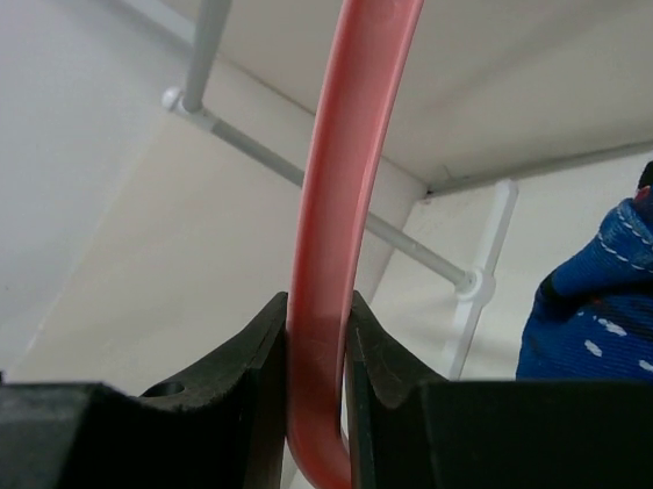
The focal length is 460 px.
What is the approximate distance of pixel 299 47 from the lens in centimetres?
76.8

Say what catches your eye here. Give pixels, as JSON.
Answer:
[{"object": "cloth", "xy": [630, 295]}]

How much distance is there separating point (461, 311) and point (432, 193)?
38.2 centimetres

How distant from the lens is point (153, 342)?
0.86 m

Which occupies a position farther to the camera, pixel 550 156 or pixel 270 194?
pixel 270 194

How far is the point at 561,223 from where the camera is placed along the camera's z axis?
2.014ft

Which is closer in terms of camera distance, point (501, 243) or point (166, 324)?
point (501, 243)

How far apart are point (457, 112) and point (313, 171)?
684 mm

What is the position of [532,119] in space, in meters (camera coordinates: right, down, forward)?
(0.295, -0.179, 0.645)

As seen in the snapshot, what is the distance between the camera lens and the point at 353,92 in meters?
0.09

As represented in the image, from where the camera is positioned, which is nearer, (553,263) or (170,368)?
(553,263)

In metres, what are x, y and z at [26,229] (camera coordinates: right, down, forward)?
(-0.538, -0.027, 0.826)

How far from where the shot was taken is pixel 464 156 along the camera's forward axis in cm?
83.8

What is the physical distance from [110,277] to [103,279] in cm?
1.2

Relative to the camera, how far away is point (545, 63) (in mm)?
538

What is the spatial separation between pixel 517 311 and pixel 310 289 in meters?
0.57

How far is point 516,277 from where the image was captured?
0.64m

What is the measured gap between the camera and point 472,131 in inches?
29.62
